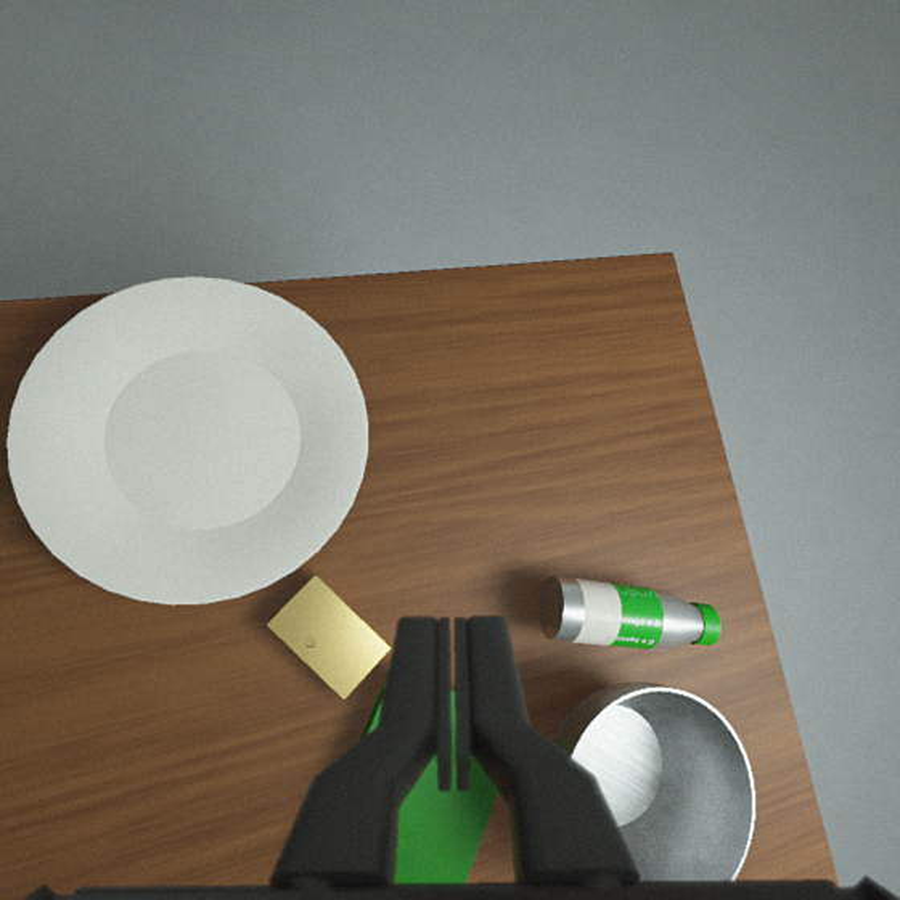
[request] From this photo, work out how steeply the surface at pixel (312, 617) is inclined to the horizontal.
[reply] Approx. 0 degrees.
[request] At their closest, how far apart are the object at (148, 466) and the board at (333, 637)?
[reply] Approx. 12 millimetres.
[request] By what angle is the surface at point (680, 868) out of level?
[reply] Approx. 73 degrees.
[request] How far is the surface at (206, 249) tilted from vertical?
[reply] Approx. 90 degrees.
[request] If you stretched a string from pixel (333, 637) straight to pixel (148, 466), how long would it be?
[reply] Approx. 165 millimetres.
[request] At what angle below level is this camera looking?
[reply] Approx. 74 degrees.
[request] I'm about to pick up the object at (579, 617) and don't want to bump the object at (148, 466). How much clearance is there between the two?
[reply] Approx. 151 millimetres.
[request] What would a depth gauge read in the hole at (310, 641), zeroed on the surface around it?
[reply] Approx. 4 millimetres.
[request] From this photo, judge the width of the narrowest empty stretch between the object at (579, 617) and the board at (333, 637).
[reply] Approx. 109 millimetres.
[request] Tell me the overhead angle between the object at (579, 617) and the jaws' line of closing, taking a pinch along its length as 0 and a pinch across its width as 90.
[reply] Approx. 8 degrees.
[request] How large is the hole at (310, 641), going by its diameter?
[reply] Approx. 8 millimetres.
